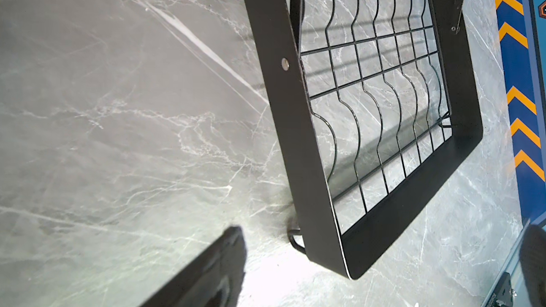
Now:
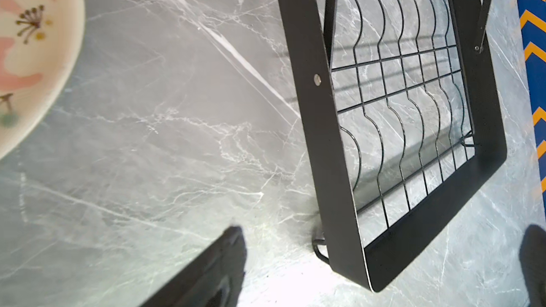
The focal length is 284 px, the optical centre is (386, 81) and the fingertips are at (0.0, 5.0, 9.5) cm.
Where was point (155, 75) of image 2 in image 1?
[95, 63]
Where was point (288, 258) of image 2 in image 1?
[262, 251]
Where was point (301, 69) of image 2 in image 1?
[267, 52]
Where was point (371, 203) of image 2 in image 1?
[348, 189]
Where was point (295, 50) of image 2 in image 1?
[259, 32]
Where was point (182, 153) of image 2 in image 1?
[134, 149]
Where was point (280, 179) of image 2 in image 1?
[250, 170]
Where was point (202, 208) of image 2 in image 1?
[162, 207]
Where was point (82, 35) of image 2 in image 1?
out of view
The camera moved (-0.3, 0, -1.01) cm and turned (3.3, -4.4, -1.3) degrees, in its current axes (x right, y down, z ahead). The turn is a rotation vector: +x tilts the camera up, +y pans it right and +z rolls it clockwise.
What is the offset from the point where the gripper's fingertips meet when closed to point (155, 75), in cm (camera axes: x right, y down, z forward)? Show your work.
Same point in image 1: (95, 63)
Lens distortion: small
With the camera's turn undone = (95, 63) rotated by (-3.3, 4.4, 1.3) degrees = (137, 74)
Disparity in x = 137 - 155 = -18 px
Pixels from centre = 137 - 386 = -249 px
Depth = (focal length × move right - pixels from centre × move ahead) / disparity = (284 × (-0.3) - (-249) × (-1.01)) / (-18) = (-85.2 - 251.49) / (-18) = -336.69 / (-18) = 18.7 cm
Right of the camera = (x - centre x) × depth / focal length = (155 - 386) × 18.7 / 284 = -15.2 cm
Down from the camera = (y - centre y) × depth / focal length = (75 - 81) × 18.7 / 284 = -0.4 cm
From the fingertips = (right, down, depth) - fingertips = (-15.2, -0.4, 18.7) - (0.0, 5.0, 9.5) = (-15.2, -5.4, 9.2) cm
Between the fingers? no
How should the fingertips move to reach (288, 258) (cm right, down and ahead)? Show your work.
Same point in image 1: (262, 251)
Lens distortion: small
With the camera's turn undone = (262, 251) rotated by (-3.3, 4.4, 1.3) degrees = (279, 266)
Disparity in x = 279 - 288 = -9 px, too small to triangulate
Depth by eye ≈ 23.8 cm
Right of the camera ≈ -8.2 cm
Down from the camera ≈ 13.9 cm
From the fingertips = (right, down, depth) - fingertips = (-8.2, 13.9, 23.8) - (0.0, 5.0, 9.5) = (-8.2, 8.9, 14.3) cm
Between the fingers? no
